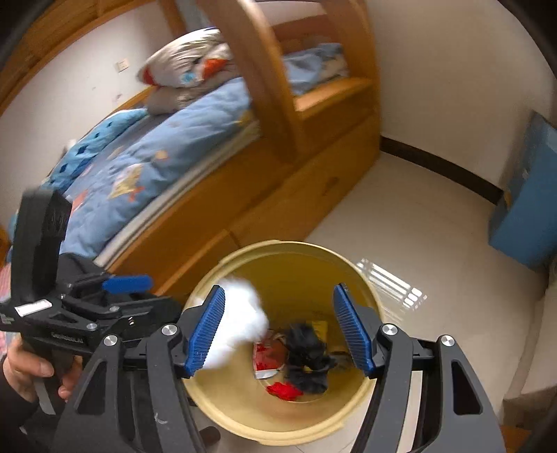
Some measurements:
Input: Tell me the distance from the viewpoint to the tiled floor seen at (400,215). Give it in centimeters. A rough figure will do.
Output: 61
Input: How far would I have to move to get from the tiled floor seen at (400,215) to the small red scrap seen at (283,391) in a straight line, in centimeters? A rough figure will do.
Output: 60
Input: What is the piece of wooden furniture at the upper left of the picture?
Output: It is a wooden bed, with bedding on it.
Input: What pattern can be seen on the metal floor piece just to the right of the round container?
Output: It has rows of narrow parallel slots.
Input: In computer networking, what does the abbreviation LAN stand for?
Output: Local area network
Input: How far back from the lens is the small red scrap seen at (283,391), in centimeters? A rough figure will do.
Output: 37
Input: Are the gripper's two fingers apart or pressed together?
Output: Apart
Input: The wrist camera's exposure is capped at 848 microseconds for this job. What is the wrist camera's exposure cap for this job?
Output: 848 microseconds
